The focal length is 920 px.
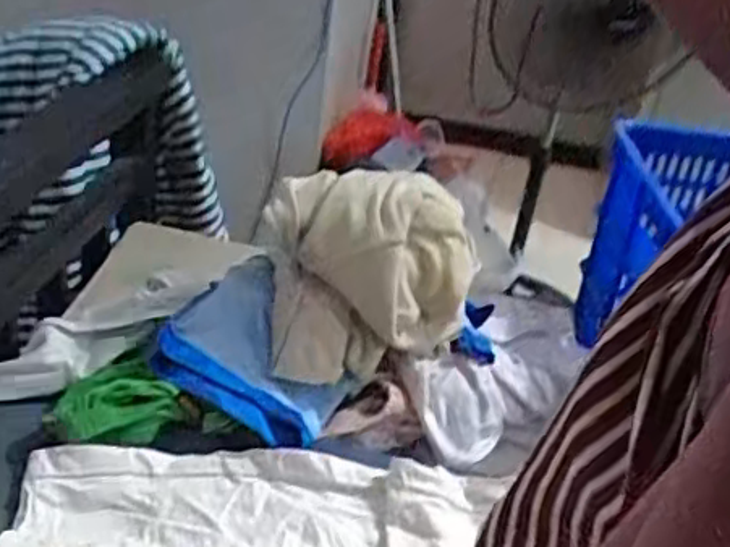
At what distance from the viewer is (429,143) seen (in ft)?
8.18

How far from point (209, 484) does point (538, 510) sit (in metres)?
0.43

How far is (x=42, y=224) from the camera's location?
1077 millimetres

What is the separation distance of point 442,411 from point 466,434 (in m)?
0.04

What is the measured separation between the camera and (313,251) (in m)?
0.79

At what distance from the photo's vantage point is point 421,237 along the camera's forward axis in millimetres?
785

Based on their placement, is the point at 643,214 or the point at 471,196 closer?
the point at 643,214

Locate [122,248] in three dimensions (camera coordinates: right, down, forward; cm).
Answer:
(-30.3, -3.1, 114.8)

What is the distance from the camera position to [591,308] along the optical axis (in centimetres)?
121.1

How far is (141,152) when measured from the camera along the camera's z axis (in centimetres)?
116.9

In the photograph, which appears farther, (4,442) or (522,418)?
(522,418)

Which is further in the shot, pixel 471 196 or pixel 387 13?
pixel 387 13

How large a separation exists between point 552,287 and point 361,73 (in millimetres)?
778

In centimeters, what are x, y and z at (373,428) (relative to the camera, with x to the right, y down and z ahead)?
(0.7, 13.4, 79.7)

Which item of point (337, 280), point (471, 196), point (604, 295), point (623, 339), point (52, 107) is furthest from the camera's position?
point (471, 196)

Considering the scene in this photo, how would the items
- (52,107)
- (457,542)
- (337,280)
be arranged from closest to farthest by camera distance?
(457,542) → (337,280) → (52,107)

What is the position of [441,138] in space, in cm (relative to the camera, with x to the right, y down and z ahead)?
(21.0, -37.2, 254.2)

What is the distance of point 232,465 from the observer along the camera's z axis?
72.0 centimetres

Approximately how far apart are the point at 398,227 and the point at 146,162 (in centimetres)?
51.9

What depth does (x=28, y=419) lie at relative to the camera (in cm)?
74.7

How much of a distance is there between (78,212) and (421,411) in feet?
1.73

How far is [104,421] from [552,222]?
1.93 meters

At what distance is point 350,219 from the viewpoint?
30.77 inches
